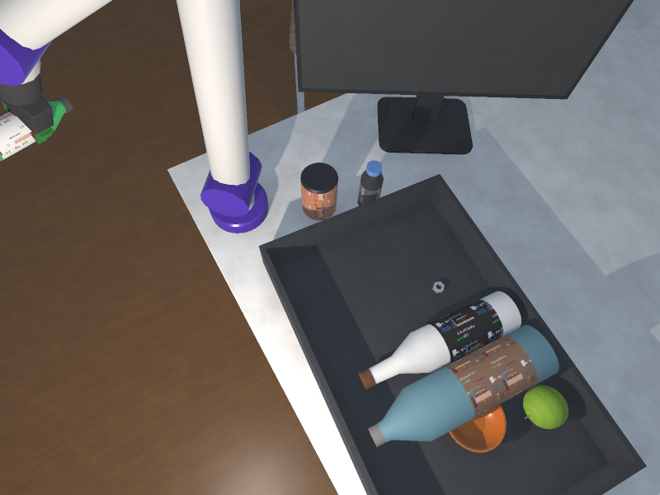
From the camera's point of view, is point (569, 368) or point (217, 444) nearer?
point (569, 368)

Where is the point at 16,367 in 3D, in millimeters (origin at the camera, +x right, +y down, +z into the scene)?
(-998, 383, 1401)

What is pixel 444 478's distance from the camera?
0.723m

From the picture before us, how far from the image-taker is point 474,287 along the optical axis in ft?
2.873

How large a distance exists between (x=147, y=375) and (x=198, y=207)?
2.407ft

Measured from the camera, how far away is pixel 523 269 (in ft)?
2.951

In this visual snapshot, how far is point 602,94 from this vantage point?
112.7cm

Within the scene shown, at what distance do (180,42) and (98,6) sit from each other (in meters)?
1.777

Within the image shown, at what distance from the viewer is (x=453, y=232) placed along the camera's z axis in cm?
93.1

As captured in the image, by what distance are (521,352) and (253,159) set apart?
58.1cm

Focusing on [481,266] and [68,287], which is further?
[68,287]

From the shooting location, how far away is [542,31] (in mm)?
826

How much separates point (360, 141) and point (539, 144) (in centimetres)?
42.7

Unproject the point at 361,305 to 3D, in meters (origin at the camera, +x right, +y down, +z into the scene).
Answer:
(0.062, 0.113, 0.853)

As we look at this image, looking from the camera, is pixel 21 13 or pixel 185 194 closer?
pixel 21 13

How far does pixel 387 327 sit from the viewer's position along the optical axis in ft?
2.737

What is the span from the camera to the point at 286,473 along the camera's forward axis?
128.5 centimetres
